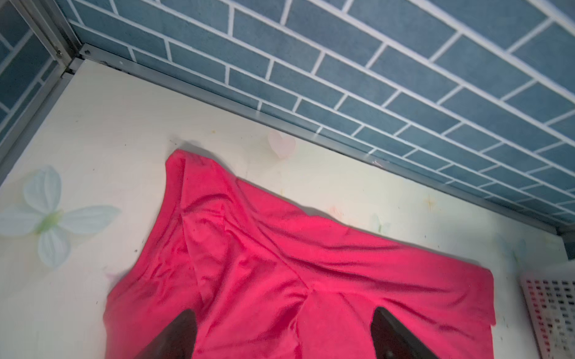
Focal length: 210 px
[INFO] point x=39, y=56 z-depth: 29.6 cm
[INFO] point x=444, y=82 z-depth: 28.4 cm
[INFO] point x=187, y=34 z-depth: 27.3 cm
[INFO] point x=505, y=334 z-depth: 41.7 cm
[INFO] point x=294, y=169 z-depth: 37.1 cm
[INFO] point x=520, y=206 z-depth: 53.7 cm
